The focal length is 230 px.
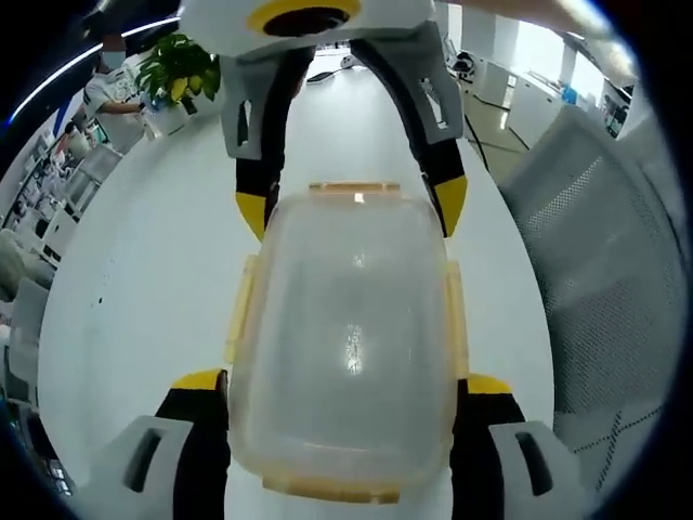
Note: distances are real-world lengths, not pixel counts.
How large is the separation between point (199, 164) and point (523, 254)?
50.9 centimetres

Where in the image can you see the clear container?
(343,341)

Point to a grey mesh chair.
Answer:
[606,272]

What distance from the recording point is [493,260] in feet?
0.61

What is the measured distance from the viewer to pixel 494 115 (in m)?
2.04

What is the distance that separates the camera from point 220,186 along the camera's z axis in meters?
0.28

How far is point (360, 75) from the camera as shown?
1.740ft

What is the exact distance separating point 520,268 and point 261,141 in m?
0.24

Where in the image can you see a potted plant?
(178, 72)

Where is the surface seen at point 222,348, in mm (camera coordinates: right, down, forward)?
(-103, 68, 167)

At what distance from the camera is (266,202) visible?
0.409ft

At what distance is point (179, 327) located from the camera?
0.18 meters

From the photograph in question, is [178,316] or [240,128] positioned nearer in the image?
[240,128]

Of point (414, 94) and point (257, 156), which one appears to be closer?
point (414, 94)

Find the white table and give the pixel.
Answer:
(141,282)

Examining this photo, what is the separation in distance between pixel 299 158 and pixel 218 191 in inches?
4.84

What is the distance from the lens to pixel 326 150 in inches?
11.46

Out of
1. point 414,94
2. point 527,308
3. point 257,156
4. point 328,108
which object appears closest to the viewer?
point 414,94

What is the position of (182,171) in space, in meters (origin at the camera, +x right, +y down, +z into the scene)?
(-0.309, -0.184, 0.329)

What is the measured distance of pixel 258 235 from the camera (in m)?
0.15

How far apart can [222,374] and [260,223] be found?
92 millimetres
